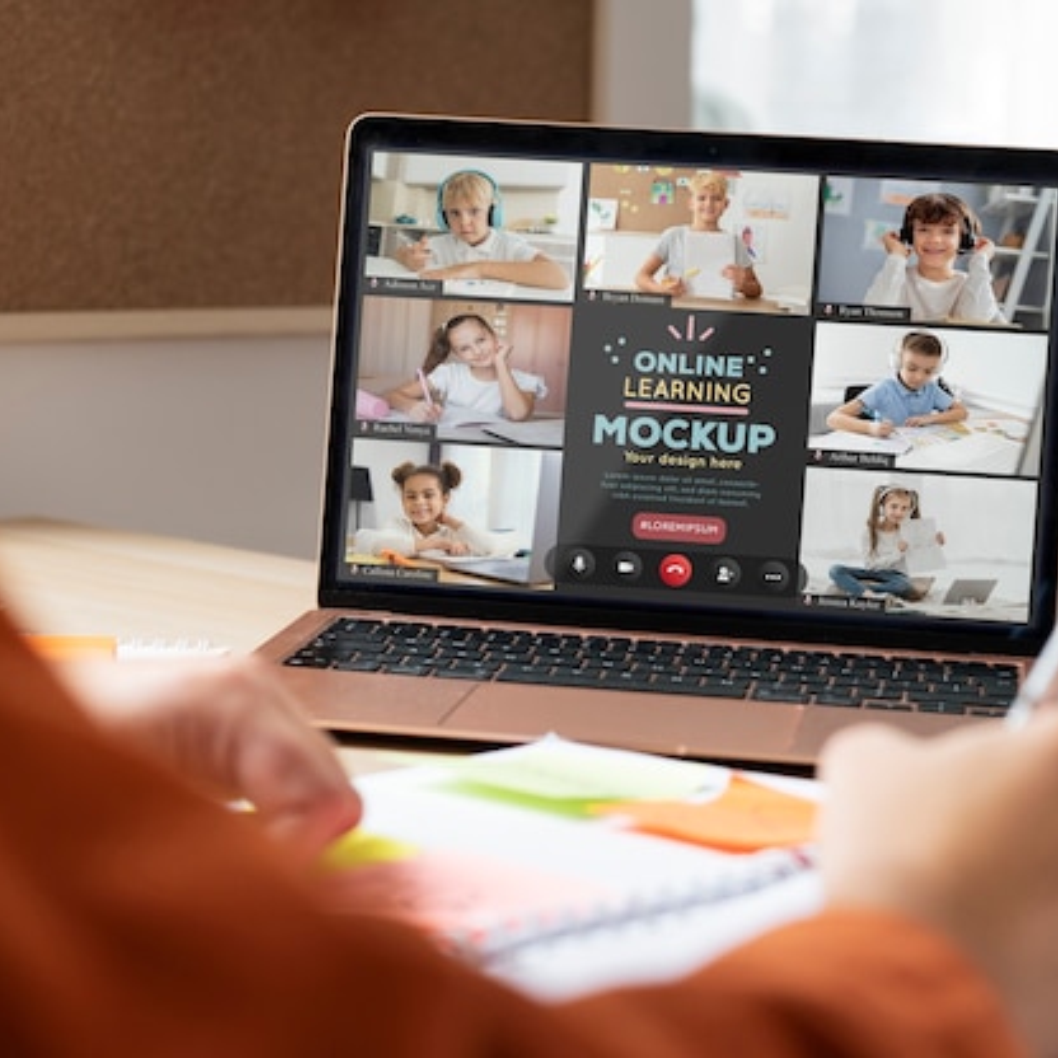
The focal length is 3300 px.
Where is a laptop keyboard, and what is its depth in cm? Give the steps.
Location: (662, 665)
Edges: (291, 654), (1013, 690)
Apparent size = √((1013 − 291)² + (690 − 654)²) = 723 px
Actual size ≈ 28.1 cm
Distance = focal length × actual size / apparent size = 3300 × 28.1 / 723 = 128.3 cm
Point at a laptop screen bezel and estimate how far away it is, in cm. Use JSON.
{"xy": [708, 153], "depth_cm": 135.7}
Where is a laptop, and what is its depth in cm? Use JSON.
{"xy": [680, 436], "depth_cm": 135.0}
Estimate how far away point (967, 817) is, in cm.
86.4
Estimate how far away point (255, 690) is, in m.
1.021
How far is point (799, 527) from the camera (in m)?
1.339
